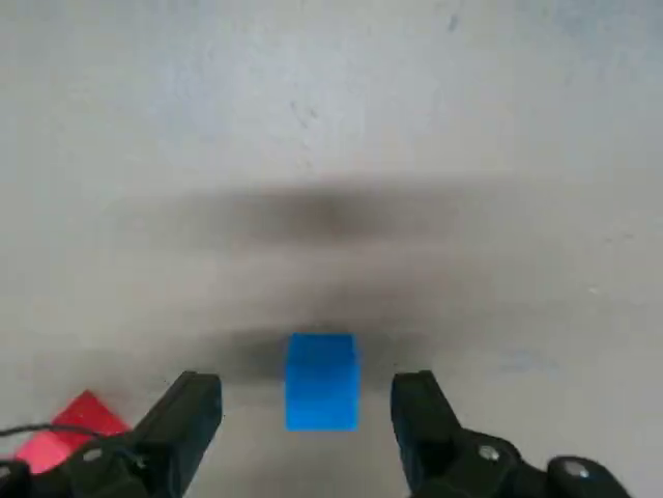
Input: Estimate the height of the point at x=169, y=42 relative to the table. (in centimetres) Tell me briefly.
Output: Its height is 0.0 cm.
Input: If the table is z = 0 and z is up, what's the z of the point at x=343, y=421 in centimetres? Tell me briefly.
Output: Its height is 3.5 cm.
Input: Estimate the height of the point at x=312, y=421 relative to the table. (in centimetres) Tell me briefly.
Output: It's 3.5 cm up.
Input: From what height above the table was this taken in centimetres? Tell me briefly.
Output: It's 20.3 cm up.
